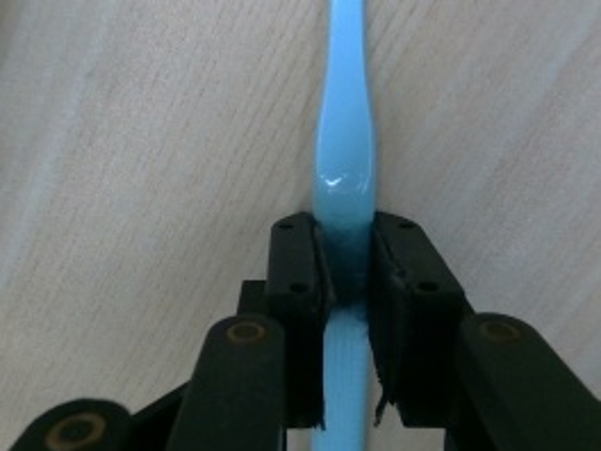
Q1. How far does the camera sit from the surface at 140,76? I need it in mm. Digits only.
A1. 96

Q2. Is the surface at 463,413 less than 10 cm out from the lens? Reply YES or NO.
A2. YES.

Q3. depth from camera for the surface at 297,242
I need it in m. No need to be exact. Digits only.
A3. 0.08

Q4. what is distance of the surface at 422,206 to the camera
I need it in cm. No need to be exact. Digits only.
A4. 10

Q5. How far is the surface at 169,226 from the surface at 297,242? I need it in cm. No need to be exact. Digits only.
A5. 4

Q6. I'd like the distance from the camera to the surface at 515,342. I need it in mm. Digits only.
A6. 66

